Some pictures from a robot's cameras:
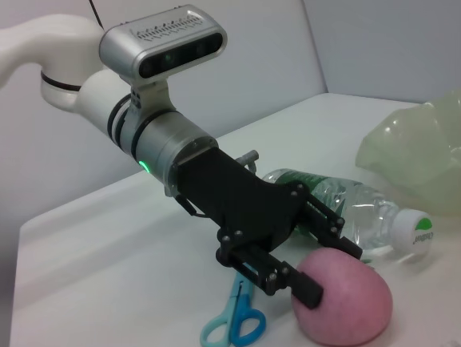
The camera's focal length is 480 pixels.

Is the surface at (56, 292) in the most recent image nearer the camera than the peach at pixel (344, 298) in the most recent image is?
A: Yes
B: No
B: No
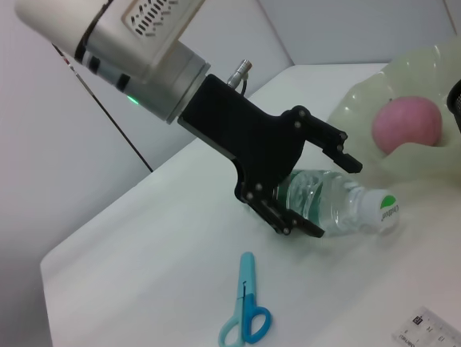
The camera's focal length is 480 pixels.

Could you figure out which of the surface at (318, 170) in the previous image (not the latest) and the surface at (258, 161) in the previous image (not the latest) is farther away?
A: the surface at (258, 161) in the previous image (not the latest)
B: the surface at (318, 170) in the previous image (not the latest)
A: the surface at (258, 161) in the previous image (not the latest)
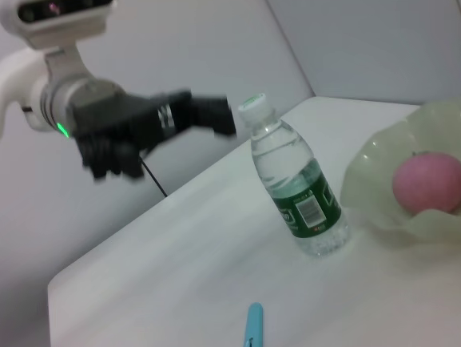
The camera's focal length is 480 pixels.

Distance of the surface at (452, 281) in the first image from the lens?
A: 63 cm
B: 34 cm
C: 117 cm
B: 34 cm
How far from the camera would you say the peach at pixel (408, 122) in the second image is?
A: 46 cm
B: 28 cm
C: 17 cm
A: 46 cm
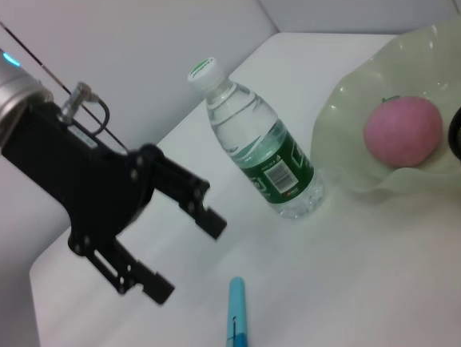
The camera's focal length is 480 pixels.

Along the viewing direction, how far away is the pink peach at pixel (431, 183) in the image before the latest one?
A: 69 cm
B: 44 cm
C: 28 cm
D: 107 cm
B: 44 cm
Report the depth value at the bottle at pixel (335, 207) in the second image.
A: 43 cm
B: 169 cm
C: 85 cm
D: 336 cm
A: 43 cm
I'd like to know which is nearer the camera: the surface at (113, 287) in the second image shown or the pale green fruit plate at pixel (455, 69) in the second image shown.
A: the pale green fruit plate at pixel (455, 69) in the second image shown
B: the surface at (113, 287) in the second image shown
A: the pale green fruit plate at pixel (455, 69) in the second image shown
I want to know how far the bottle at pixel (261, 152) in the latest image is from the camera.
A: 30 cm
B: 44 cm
B: 44 cm
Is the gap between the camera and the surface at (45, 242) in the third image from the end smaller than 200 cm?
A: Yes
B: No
A: Yes
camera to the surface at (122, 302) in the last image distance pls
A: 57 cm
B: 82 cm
A: 57 cm
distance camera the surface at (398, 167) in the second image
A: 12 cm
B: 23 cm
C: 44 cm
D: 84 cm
C: 44 cm
